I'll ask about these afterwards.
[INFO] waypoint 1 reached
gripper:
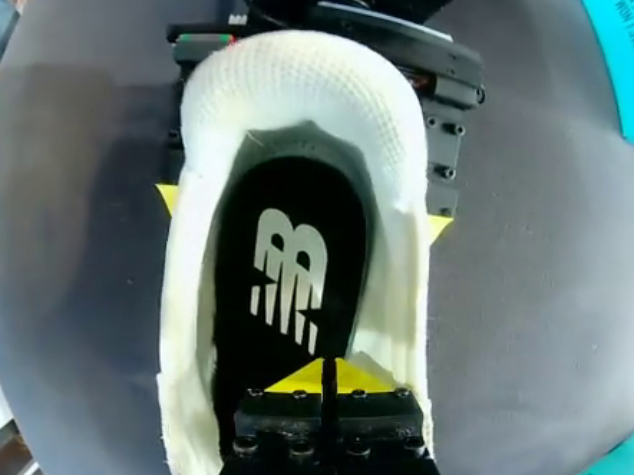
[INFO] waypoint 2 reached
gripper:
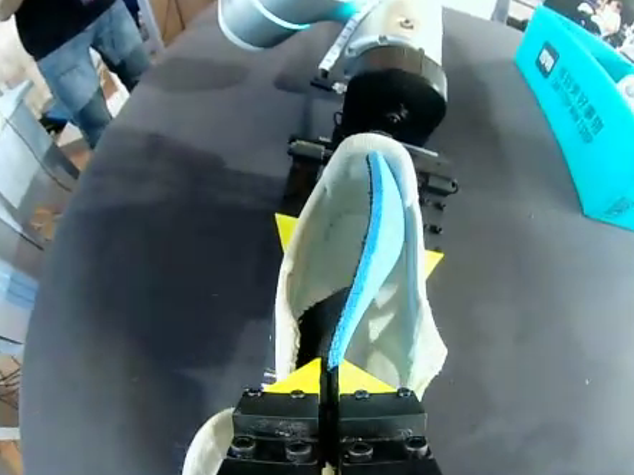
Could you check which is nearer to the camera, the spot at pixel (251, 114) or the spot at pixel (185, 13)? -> The spot at pixel (251, 114) sits closer.
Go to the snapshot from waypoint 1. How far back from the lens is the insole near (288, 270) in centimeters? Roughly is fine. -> Looks like 12 cm.
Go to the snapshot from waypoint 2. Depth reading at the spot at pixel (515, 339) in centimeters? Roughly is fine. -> The spot at pixel (515, 339) sits about 21 cm away.
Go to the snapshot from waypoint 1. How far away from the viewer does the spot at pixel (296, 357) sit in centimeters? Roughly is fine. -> 12 cm from the camera.
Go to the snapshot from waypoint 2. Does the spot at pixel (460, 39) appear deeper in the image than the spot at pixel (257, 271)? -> Yep
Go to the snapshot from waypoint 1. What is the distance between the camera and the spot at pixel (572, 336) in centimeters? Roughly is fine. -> Around 17 cm.
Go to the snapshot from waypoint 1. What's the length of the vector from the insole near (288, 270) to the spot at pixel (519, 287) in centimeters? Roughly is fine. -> 15 cm
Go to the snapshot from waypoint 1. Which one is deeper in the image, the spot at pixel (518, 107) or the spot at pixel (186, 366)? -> The spot at pixel (518, 107) is the more distant one.
